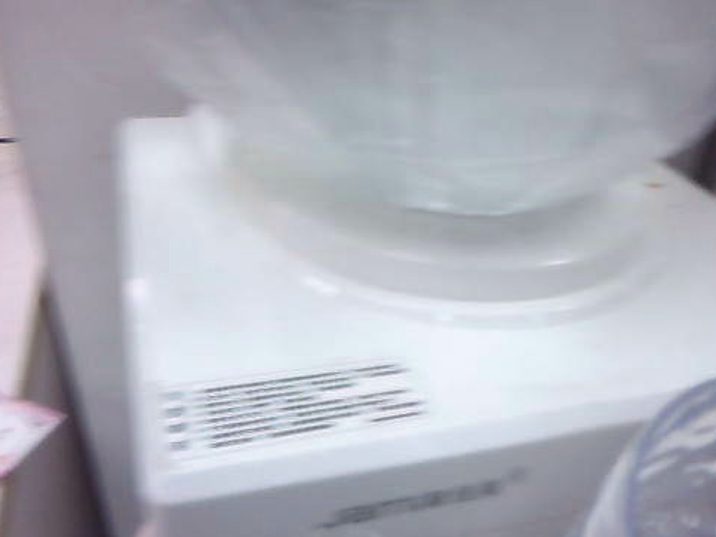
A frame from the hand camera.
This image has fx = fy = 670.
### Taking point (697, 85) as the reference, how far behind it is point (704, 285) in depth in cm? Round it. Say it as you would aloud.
nine centimetres

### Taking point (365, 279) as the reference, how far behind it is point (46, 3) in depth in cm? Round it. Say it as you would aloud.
twelve centimetres

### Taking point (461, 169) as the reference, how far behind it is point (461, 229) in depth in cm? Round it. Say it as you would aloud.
five centimetres

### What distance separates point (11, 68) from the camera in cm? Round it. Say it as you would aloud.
forty centimetres

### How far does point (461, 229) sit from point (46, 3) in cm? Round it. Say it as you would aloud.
twenty-seven centimetres

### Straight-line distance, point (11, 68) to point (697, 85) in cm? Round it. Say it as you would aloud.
thirty-seven centimetres

